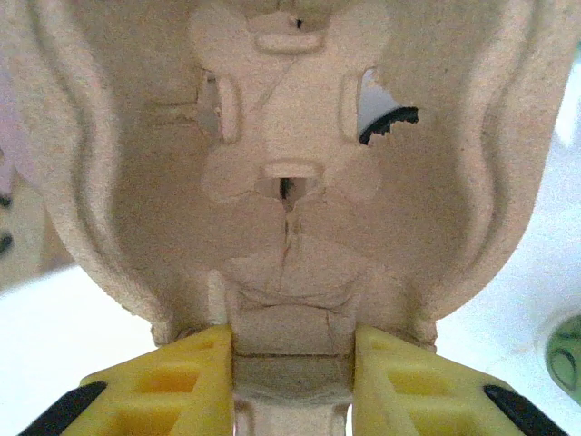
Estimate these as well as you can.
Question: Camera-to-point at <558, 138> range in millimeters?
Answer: 273 mm

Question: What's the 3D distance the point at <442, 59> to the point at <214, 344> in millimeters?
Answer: 81 mm

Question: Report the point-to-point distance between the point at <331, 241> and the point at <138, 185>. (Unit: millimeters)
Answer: 52 mm

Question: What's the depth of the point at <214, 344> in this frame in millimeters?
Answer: 81 mm

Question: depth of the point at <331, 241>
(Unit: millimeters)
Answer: 100 mm

